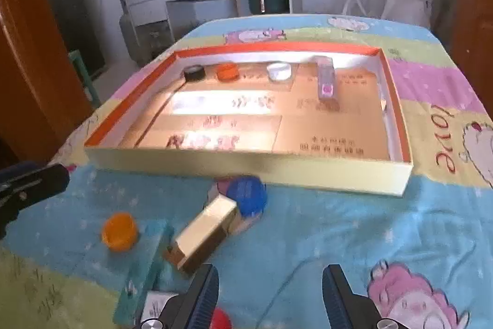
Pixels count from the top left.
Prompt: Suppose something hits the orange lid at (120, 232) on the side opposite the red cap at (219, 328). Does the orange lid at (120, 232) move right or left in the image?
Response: right

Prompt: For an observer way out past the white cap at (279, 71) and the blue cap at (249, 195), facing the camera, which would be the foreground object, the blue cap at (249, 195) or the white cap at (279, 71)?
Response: the white cap

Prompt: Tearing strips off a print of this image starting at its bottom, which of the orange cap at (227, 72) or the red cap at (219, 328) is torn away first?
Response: the red cap

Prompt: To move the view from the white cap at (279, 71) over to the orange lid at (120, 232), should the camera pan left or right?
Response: left

